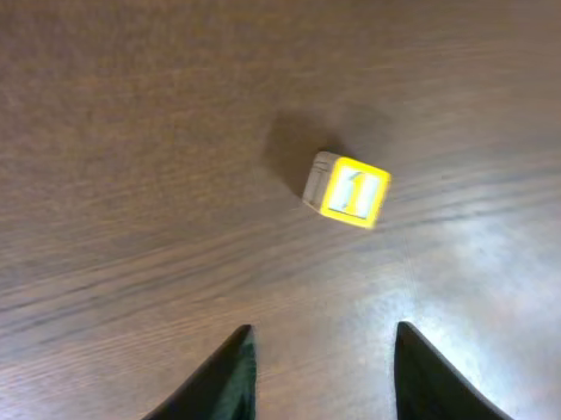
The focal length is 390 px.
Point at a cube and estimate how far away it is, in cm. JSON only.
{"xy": [346, 184], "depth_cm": 18.7}
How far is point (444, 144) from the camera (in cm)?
23.8
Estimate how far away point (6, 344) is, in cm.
18.0
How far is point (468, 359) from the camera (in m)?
0.287
